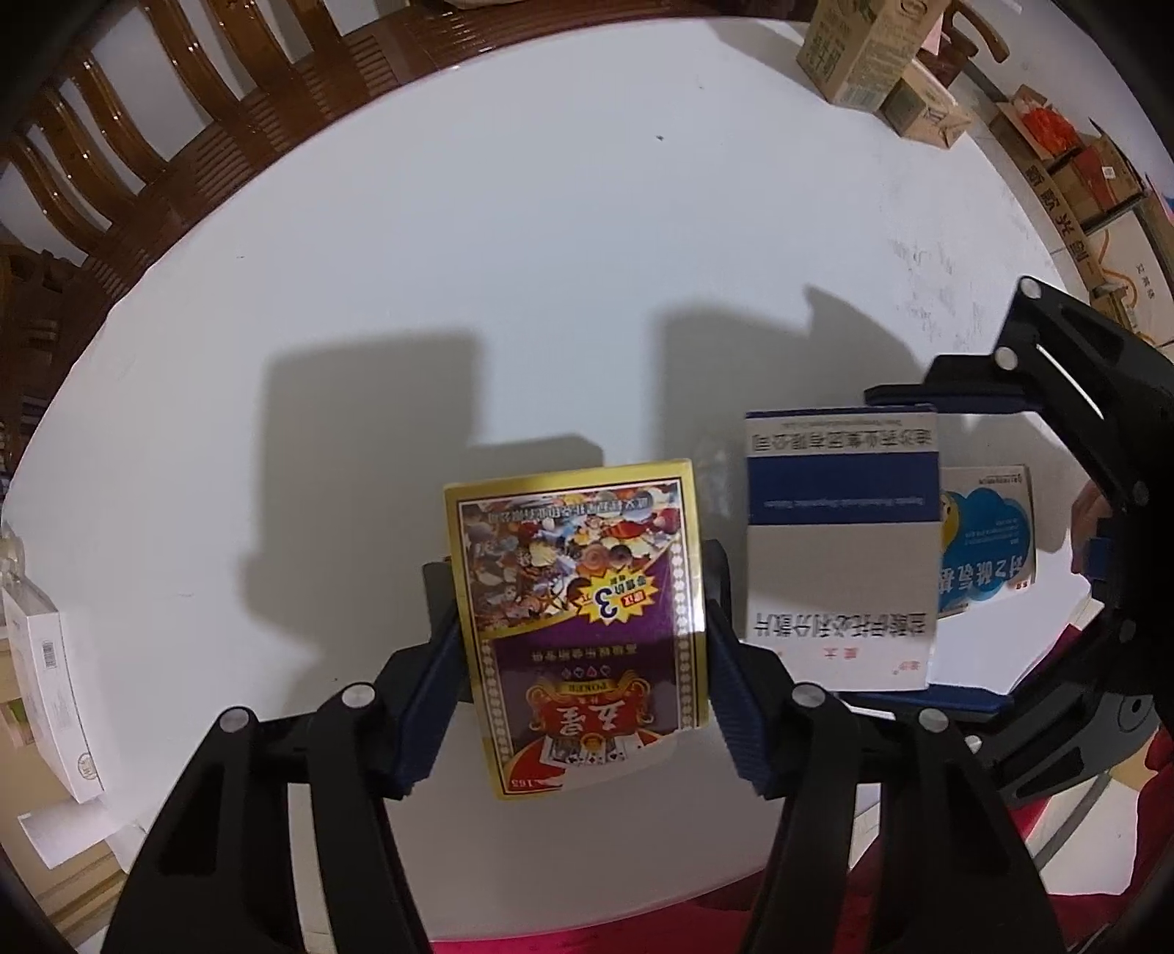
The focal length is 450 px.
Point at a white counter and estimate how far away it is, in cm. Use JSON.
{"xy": [514, 294], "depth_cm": 16.2}
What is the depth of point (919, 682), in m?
0.105
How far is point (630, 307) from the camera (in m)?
0.160
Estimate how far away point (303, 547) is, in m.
0.160
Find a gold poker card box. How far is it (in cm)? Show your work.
Pixel: (580, 624)
Edge pixels: (464, 644), (704, 616)
Size in pixels = √((704 − 464)² + (644 − 616)²) = 242 px
True size ≈ 5.5 cm
Distance from the camera = focal length × true size / size in pixels = 450 × 5.5 / 242 = 10.2 cm
